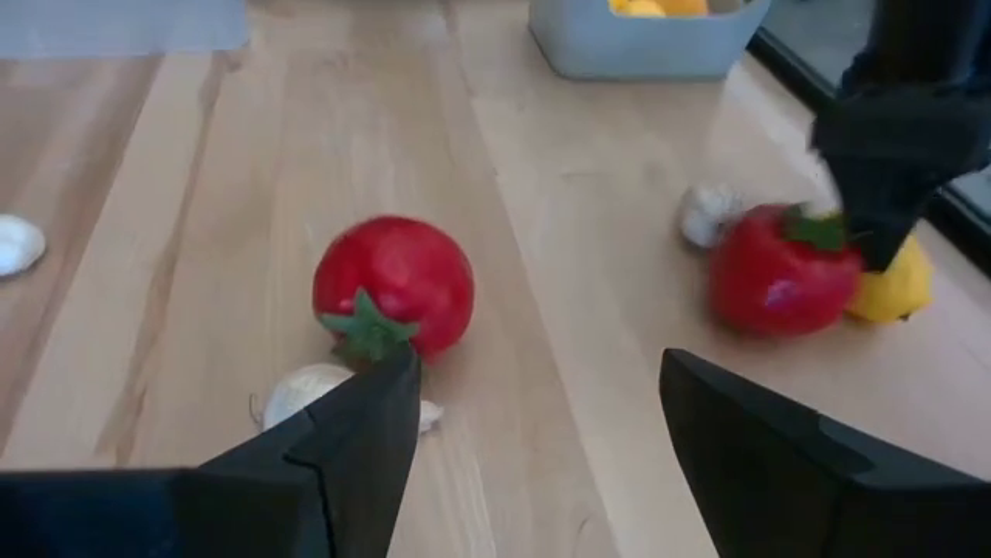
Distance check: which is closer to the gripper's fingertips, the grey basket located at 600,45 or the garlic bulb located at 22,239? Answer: The garlic bulb.
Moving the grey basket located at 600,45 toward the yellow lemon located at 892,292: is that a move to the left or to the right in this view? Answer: Right.
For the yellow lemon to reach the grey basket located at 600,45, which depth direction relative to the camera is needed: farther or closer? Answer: Farther.
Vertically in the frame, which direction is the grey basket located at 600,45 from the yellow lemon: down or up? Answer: Up.
